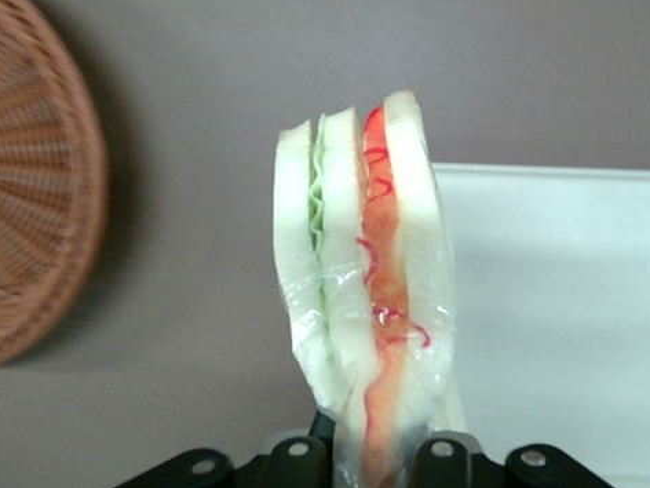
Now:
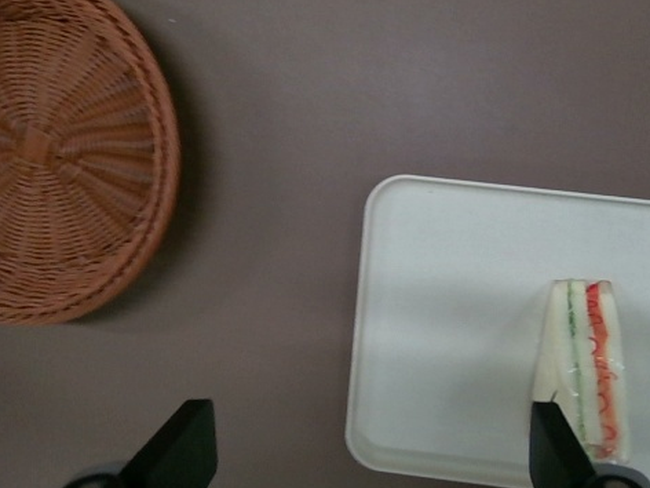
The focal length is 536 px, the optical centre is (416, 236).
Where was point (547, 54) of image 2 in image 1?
[538, 9]
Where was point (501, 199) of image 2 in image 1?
[495, 182]
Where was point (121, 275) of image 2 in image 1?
[48, 310]
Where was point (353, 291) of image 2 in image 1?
hidden
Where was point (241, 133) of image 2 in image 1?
[180, 125]
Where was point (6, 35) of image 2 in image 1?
out of view
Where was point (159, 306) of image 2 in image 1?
[101, 337]
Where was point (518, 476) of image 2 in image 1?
hidden
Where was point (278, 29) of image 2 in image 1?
out of view
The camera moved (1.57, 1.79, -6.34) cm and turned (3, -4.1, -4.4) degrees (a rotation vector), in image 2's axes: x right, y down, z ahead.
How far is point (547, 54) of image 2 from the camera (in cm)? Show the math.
In image 1: (538, 9)
Lens distortion: small
With the camera's turn undone = (538, 9) rotated by (-3, 4.1, 4.4) degrees = (592, 49)
Disparity in x = 592 - 547 = 45 px
Pixels from centre = 592 - 416 = 176 px
Depth = (focal length * move right - pixels from centre * move ahead) / disparity = (536 * 1.57 - 176 * (-6.34)) / 45 = (841.52 - (-1115.84)) / 45 = 1957.36 / 45 = 43.5 cm
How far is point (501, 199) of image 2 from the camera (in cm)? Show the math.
In image 1: (495, 182)
Lens distortion: small
With the camera's turn undone = (495, 182) rotated by (-3, 4.1, 4.4) degrees = (537, 217)
Disparity in x = 537 - 501 = 36 px
Pixels from centre = 537 - 416 = 121 px
Depth = (focal length * move right - pixels from centre * move ahead) / disparity = (536 * 1.57 - 121 * (-6.34)) / 36 = (841.52 - (-767.14)) / 36 = 1608.66 / 36 = 44.7 cm
